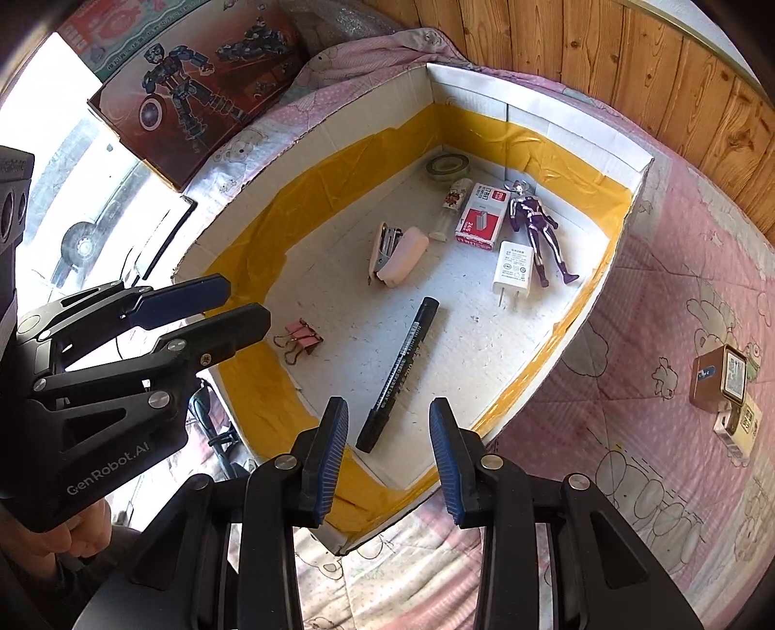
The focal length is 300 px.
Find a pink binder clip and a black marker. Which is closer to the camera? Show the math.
Pink binder clip: pixel (301, 339), depth ~ 26.0 cm
Black marker: pixel (398, 372), depth ~ 23.5 cm
Depths: 23.5 < 26.0
Closer to the camera: black marker
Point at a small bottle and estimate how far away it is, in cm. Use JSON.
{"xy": [450, 207], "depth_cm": 26.8}
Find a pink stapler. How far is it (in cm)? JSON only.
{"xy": [396, 253], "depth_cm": 25.1}
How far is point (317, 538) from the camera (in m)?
0.100
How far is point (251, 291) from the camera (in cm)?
25.9
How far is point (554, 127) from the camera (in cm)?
17.1
